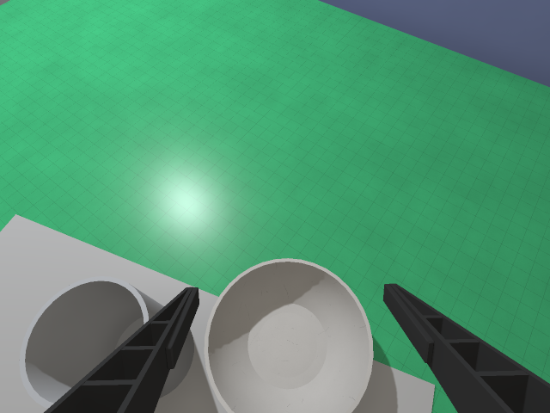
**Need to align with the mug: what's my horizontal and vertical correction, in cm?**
Left 14.8 cm, down 7.6 cm.

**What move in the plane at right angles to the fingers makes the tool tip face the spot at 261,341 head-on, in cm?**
Left 1.7 cm, down 10.8 cm.

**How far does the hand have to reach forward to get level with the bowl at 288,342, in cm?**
10.9 cm.

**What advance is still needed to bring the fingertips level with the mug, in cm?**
7.7 cm.

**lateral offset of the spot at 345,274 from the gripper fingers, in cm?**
Right 6.5 cm.

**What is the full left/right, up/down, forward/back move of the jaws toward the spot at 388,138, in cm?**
Right 14.1 cm, up 6.4 cm, forward 27.0 cm.

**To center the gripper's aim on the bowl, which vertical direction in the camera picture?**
Down.

